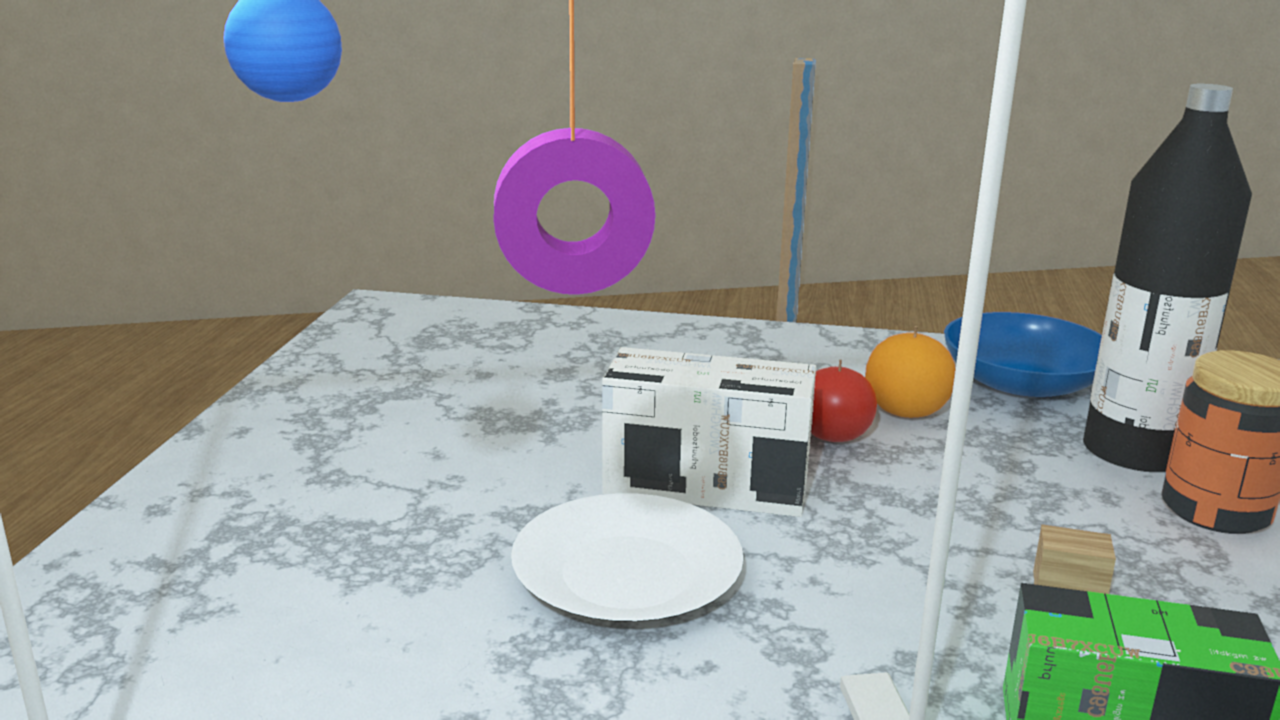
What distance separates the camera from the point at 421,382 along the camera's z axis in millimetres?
1101

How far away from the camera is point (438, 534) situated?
848mm

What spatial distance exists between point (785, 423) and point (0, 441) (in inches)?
106.22

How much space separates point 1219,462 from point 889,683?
0.34m

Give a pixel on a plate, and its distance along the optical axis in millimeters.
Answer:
(627, 556), 817 millimeters

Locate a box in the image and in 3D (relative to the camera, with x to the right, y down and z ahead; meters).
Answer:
[707,429], at (0.051, 0.053, 0.865)

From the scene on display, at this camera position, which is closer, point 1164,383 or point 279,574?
point 279,574

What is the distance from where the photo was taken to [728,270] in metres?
4.05

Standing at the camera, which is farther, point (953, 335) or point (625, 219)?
point (953, 335)

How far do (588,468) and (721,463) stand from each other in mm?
128

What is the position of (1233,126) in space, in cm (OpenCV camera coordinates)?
(221.4, -87.1, 425.4)

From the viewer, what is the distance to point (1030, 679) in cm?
61.9

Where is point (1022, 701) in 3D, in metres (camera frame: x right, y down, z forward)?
(0.210, 0.187, 0.625)

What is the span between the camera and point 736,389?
0.85 meters

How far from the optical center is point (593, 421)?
3.372 feet

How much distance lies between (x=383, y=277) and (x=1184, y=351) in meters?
3.17

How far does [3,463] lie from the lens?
280.0 centimetres

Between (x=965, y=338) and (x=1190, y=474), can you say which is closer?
(x=965, y=338)

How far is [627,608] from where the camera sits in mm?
759
